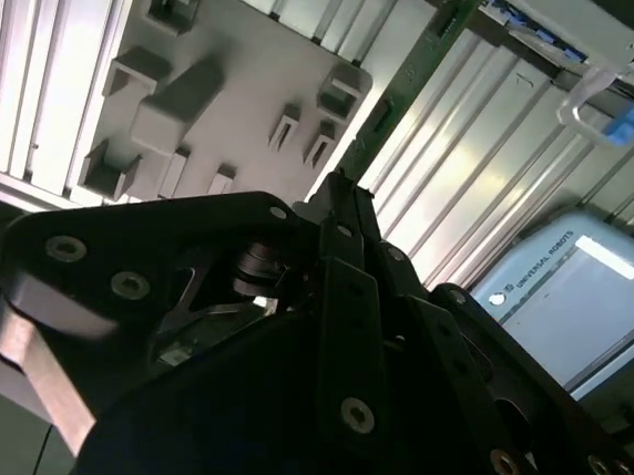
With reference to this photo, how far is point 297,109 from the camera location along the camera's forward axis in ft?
1.298

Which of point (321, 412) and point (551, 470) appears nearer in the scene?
point (321, 412)

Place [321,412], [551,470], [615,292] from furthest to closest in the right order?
[615,292] → [551,470] → [321,412]

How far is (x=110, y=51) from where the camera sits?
0.377 m

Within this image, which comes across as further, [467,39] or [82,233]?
[467,39]

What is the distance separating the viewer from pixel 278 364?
0.248 ft

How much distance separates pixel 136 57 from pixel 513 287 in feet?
1.420

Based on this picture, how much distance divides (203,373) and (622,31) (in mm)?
248

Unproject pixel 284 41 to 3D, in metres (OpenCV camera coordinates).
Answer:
(-0.028, -0.165, 0.365)

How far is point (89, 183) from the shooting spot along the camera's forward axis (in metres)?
0.400

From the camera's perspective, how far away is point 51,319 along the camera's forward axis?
69mm

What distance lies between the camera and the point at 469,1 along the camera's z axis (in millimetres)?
153

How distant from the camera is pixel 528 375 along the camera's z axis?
10.1 centimetres

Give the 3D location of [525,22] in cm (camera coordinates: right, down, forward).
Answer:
(11.2, -11.5, 23.0)

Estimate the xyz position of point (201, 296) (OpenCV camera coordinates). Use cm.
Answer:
(-2.7, 1.4, 10.4)

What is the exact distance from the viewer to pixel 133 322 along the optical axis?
0.068m

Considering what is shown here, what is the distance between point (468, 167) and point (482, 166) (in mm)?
14

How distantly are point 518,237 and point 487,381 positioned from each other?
0.398 meters

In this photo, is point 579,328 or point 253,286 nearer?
point 253,286

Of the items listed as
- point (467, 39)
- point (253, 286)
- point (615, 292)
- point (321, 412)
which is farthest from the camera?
point (615, 292)

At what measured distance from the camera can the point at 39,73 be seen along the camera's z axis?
0.387m

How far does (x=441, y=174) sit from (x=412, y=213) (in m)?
0.051

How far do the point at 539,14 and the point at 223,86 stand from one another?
0.262m
